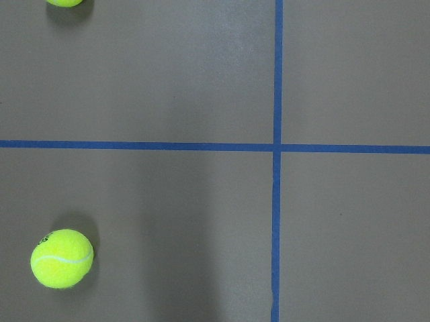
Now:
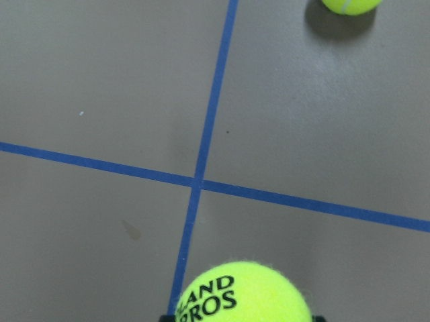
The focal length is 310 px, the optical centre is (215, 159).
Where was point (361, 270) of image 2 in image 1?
[100, 182]
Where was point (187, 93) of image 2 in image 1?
out of view
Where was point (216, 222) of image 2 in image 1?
[3, 169]
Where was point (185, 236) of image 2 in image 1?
out of view
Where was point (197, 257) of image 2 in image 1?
out of view
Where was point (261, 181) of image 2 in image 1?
[29, 135]
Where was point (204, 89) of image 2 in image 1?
out of view
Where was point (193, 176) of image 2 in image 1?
out of view
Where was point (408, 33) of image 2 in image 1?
[116, 15]
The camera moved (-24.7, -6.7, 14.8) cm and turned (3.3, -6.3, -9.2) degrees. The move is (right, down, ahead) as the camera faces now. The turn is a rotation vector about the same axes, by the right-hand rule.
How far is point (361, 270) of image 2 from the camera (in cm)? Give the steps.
Same point in image 1: (100, 182)
Lens distortion: small
With the camera's turn undone = (100, 182) rotated by (-3.3, 6.3, 9.2) degrees = (133, 183)
Parallax in x = 133 - 361 = -228 px
Pixels from centre = 133 - 215 = -82 px
Depth = (focal length · move right - pixels from centre · move ahead) / parallax = (310 · (-24.7) - (-82) · 14.8) / (-228) = (-7657 - (-1213.6)) / (-228) = -6443.4 / (-228) = 28.3 cm
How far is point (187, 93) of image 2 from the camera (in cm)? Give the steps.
Same point in image 1: out of view, so can't triangulate
Depth ≈ 33.2 cm
